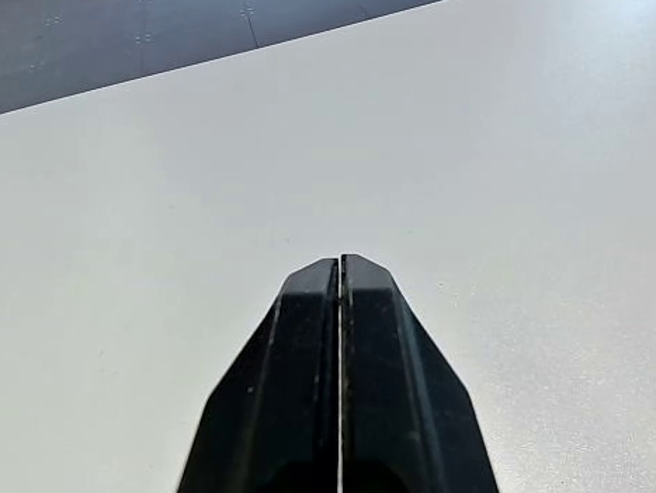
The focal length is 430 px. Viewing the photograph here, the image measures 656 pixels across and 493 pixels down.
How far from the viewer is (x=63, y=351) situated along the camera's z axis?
183mm

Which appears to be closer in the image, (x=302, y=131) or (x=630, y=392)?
(x=630, y=392)

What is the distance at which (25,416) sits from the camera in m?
0.168

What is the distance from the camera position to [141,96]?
0.295 meters

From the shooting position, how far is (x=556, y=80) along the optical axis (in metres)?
0.241

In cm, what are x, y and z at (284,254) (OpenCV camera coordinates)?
(-2.0, 0.4, 19.7)

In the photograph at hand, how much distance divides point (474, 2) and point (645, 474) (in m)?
0.300

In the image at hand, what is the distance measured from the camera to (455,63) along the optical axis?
0.867 ft

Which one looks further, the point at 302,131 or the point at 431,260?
the point at 302,131

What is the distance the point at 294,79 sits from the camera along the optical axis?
280 mm

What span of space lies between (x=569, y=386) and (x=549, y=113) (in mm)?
148

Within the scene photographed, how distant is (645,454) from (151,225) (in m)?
0.221

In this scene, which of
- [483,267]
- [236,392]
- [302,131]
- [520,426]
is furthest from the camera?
[302,131]

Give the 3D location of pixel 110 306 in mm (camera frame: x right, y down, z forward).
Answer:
(-98, 27, 193)

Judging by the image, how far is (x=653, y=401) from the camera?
0.137m

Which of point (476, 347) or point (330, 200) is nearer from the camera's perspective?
point (476, 347)

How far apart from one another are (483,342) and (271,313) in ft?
0.359

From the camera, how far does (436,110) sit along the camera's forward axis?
24.1 centimetres

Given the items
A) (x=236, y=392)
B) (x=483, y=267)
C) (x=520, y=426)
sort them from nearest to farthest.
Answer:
1. (x=236, y=392)
2. (x=520, y=426)
3. (x=483, y=267)

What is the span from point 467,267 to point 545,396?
5.6cm

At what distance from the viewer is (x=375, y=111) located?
0.248 m

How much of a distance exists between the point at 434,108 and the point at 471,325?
0.441ft

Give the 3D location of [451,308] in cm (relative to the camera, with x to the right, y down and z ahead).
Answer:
(4.9, 2.4, 16.8)
